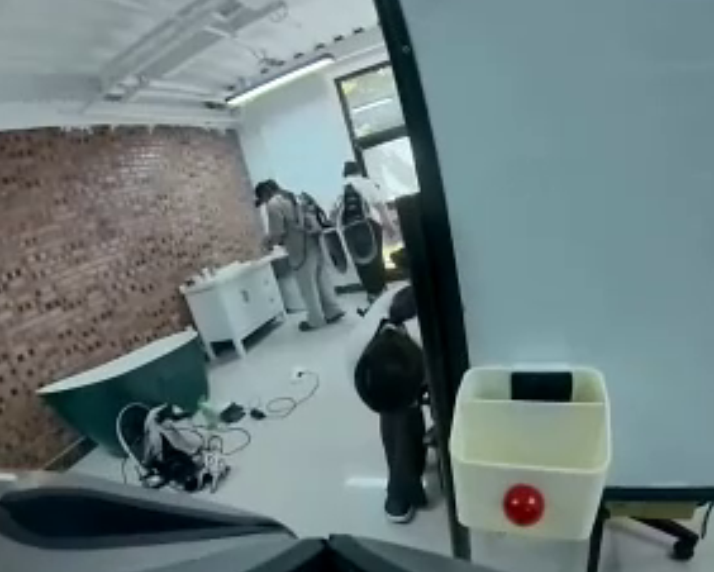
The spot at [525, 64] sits 25.3 cm from the camera.
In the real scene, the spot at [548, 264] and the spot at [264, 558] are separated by 28.6 cm, point to point.
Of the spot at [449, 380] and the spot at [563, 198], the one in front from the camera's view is the spot at [563, 198].
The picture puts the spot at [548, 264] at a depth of 28.9 cm.
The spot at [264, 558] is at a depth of 7.5 cm.
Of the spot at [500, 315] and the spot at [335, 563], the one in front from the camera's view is the spot at [335, 563].
